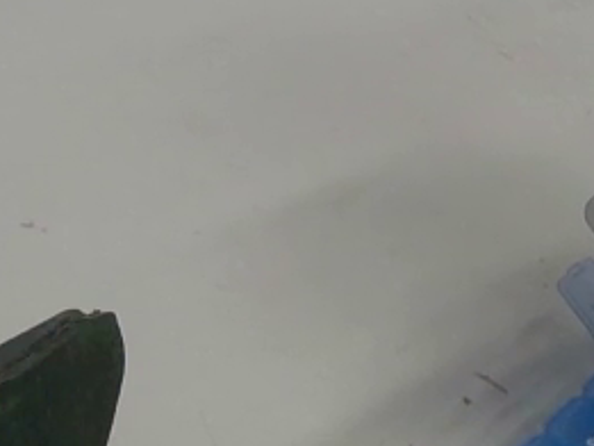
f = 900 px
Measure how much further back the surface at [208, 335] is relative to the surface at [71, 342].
approx. 24.5cm
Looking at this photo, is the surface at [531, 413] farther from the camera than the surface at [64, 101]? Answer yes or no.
no
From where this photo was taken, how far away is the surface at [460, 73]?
approx. 54.4cm
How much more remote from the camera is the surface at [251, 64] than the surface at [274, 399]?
approx. 15.9cm
